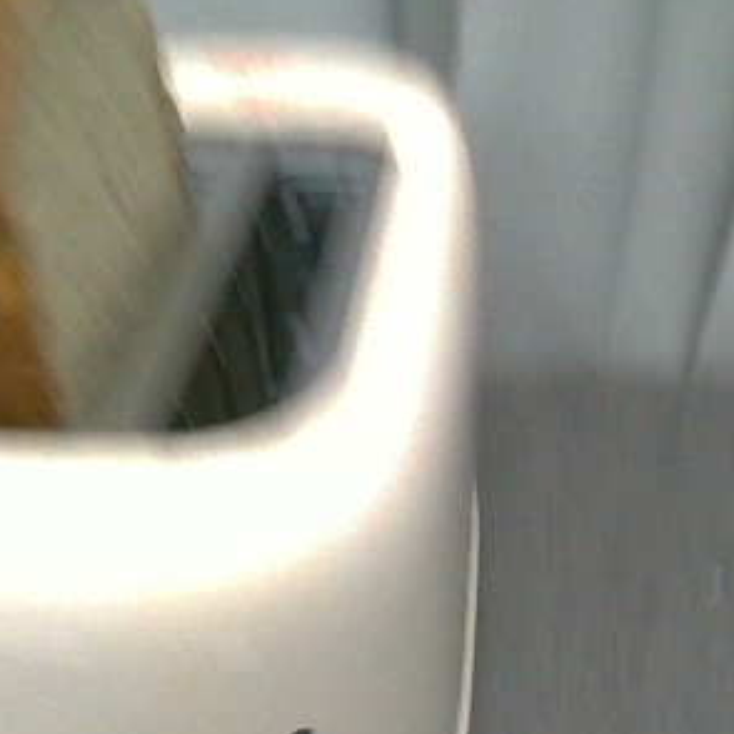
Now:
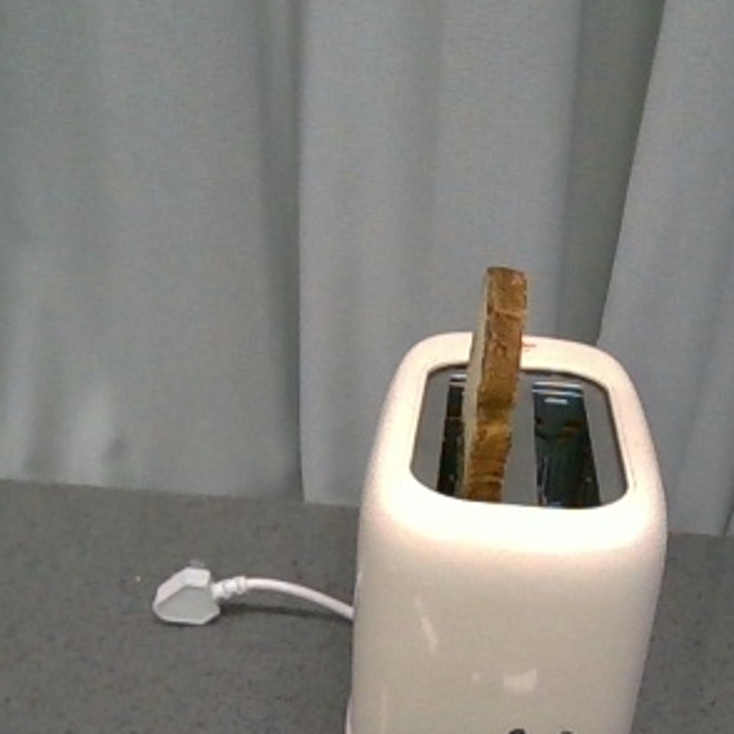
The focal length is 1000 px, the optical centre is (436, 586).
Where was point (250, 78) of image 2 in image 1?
out of view
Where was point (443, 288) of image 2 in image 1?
hidden
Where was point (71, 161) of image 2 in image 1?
out of view
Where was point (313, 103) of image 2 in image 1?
out of view
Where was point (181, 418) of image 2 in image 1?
out of view
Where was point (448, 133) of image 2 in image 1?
out of view
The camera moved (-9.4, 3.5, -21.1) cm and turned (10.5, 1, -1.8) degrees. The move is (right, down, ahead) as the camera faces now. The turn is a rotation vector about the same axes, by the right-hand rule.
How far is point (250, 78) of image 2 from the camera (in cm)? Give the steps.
Same point in image 1: out of view, so can't triangulate
Depth ≈ 58.4 cm
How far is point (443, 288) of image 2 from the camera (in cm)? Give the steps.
Same point in image 1: hidden, so can't triangulate
Depth ≈ 63.2 cm
